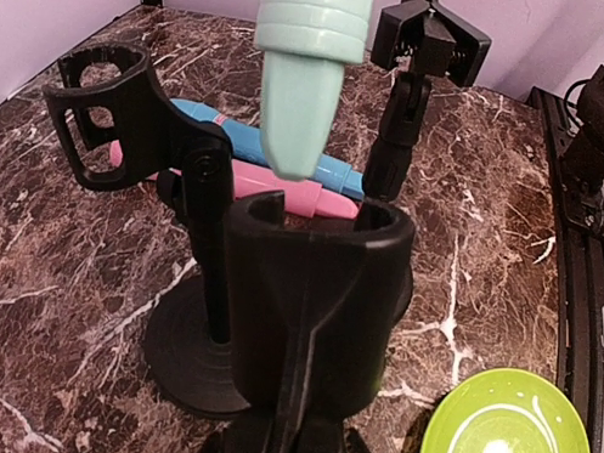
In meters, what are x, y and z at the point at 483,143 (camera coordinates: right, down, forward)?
(0.225, -0.102, 0.479)

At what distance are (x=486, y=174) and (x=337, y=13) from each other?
40.2 cm

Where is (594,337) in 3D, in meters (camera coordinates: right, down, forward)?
(0.283, 0.104, 0.324)

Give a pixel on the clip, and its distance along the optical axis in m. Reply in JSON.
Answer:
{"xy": [315, 281], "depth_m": 0.077}

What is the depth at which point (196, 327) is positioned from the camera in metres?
0.282

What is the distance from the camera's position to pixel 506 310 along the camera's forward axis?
335mm

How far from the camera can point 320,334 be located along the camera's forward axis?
7.7cm

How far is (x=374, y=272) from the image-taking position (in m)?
0.077

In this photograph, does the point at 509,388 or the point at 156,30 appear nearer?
the point at 509,388

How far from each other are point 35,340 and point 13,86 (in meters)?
0.422

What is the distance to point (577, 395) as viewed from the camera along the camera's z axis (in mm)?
285

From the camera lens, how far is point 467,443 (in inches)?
10.01

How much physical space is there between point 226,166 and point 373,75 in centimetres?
44.7

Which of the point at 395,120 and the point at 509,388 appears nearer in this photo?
the point at 395,120

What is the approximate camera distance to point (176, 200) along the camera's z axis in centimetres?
17.8

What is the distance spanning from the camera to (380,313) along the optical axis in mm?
81

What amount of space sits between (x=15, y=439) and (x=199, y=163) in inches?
9.88

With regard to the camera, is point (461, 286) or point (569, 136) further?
point (569, 136)
